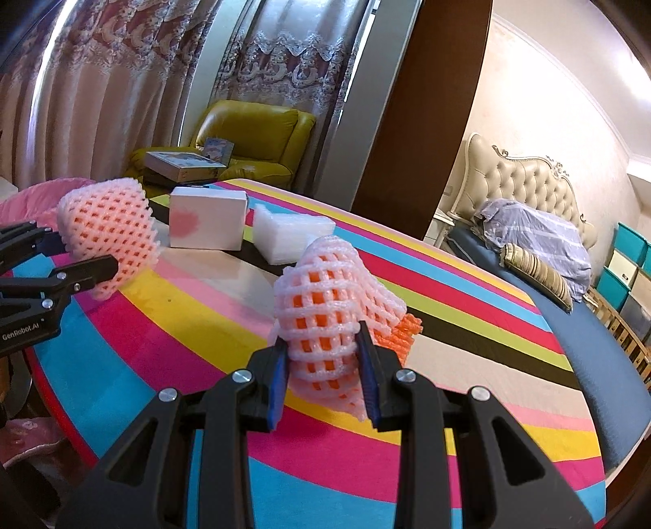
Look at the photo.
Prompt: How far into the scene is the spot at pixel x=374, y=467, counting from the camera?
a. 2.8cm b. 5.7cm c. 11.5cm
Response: c

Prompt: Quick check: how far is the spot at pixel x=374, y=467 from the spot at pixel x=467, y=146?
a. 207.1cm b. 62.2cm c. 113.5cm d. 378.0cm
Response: a

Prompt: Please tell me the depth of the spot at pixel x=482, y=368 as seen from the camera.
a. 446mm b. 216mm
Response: b

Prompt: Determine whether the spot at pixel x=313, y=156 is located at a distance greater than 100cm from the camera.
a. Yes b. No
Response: a

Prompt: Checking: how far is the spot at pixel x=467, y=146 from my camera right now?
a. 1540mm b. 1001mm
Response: a

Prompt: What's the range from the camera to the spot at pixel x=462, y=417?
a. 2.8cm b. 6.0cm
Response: b

